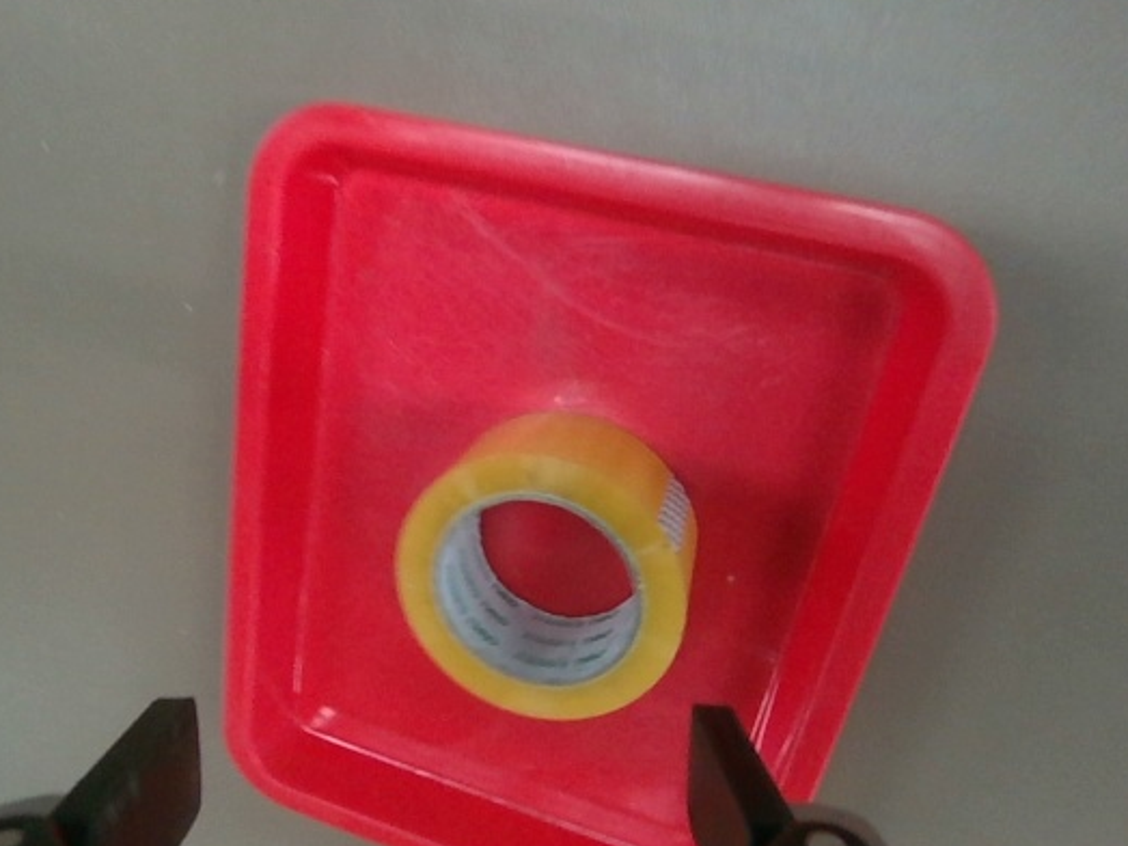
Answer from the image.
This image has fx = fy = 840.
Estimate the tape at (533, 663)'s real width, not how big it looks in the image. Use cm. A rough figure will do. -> 12 cm
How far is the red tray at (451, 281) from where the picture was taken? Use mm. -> 334 mm
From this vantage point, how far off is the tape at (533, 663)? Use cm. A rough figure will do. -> 33 cm
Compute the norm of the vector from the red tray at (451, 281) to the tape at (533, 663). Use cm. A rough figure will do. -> 16 cm
